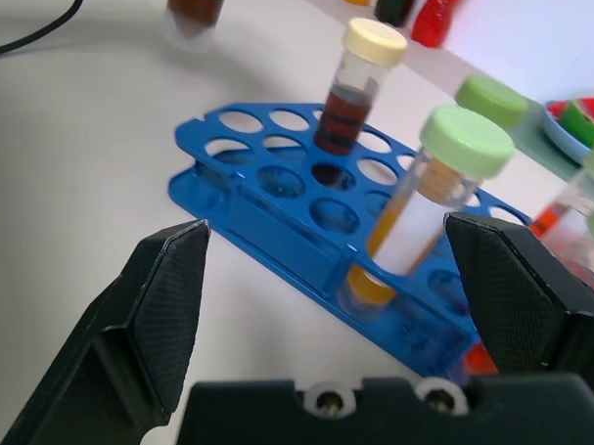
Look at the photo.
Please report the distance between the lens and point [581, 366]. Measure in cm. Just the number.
6.1
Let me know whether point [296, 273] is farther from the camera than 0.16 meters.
yes
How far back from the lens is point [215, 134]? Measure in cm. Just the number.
22.7
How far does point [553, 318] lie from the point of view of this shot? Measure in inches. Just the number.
2.4
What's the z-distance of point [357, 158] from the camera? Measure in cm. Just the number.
25.3
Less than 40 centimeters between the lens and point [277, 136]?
yes
